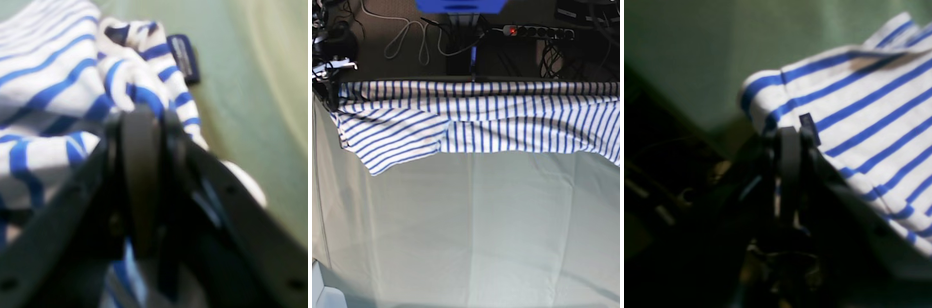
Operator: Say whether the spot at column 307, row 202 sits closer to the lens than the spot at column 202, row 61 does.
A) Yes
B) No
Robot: A
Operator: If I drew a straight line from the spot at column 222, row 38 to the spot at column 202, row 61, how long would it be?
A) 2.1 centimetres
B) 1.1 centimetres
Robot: A
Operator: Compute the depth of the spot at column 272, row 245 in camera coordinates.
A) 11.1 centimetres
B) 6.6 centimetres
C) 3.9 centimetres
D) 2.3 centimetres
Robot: B
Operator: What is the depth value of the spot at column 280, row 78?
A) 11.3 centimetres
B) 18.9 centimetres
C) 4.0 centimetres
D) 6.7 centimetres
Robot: B
